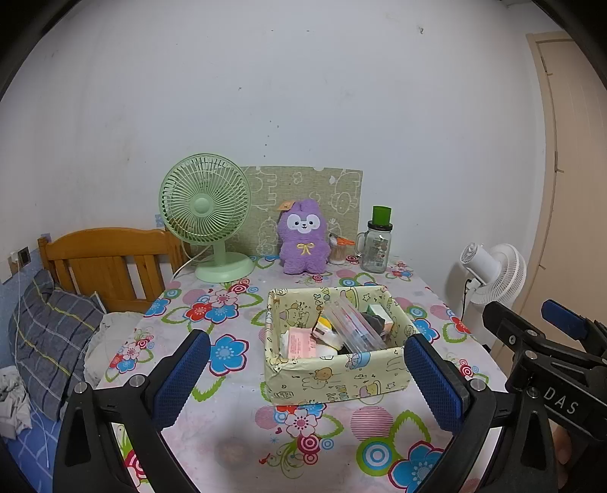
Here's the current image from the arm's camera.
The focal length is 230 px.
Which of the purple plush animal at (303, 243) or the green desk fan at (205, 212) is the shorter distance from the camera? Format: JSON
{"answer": "green desk fan"}
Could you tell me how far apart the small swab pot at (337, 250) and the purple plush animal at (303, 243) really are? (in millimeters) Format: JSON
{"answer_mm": 120}
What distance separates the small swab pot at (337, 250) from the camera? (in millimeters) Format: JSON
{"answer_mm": 686}
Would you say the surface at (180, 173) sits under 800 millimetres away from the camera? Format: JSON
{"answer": true}
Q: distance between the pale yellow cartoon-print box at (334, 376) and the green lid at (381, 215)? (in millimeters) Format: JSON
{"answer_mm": 474}
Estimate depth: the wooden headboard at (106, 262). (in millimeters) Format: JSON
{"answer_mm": 668}
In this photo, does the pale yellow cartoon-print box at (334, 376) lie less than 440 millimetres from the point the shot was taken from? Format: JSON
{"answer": true}
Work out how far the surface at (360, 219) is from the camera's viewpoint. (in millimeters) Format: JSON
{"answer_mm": 740}
